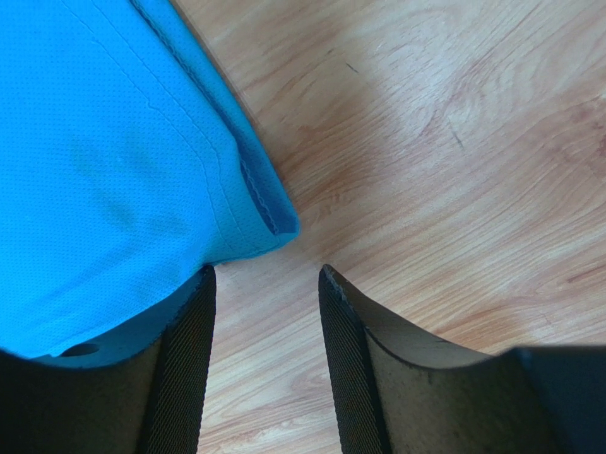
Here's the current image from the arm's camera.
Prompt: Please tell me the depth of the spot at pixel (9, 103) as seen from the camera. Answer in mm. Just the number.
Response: 130

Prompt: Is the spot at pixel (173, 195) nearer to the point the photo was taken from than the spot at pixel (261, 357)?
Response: yes

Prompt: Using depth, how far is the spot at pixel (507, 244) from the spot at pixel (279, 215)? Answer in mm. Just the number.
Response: 80

